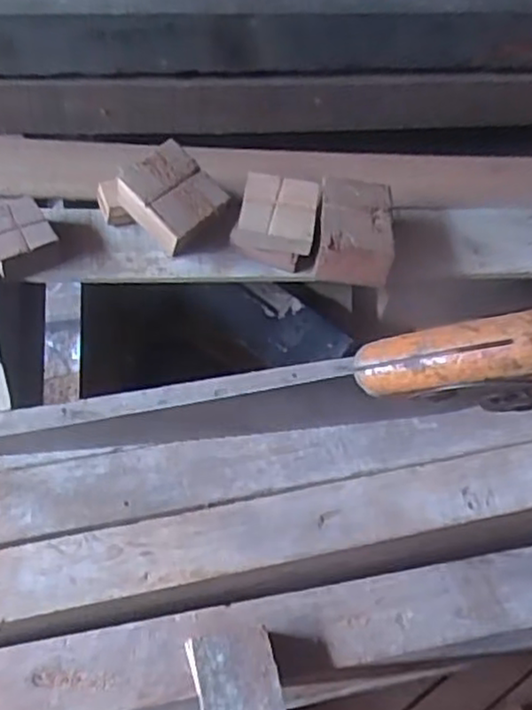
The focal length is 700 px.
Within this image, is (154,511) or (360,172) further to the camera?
(360,172)

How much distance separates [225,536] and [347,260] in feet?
1.372

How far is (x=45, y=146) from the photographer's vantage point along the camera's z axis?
932 mm

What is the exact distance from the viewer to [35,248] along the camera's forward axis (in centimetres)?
75.6

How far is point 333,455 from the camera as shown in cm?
52.5

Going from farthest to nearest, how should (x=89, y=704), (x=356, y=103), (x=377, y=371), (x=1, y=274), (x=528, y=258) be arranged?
(x=356, y=103)
(x=528, y=258)
(x=1, y=274)
(x=89, y=704)
(x=377, y=371)

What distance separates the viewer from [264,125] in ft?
3.283

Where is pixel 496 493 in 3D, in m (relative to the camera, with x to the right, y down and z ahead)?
(0.168, 0.101, 0.520)

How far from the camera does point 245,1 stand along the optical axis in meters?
0.893

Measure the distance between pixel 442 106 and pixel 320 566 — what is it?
30.35 inches

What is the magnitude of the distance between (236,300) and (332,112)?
0.301m

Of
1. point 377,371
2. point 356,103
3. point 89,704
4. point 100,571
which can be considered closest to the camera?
point 377,371

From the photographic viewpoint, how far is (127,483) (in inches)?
19.37

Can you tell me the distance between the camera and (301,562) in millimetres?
479

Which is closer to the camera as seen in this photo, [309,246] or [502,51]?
[309,246]

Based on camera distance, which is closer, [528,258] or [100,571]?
[100,571]

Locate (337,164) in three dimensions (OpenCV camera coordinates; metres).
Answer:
(0.103, -0.276, 1.031)

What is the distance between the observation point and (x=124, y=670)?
0.420 metres

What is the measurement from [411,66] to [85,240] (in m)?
0.512

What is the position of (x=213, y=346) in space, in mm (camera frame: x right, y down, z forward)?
(-74, -12, 979)

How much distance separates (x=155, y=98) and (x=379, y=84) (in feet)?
1.019

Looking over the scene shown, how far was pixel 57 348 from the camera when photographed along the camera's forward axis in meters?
1.086

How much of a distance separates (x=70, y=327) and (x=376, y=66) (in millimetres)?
588
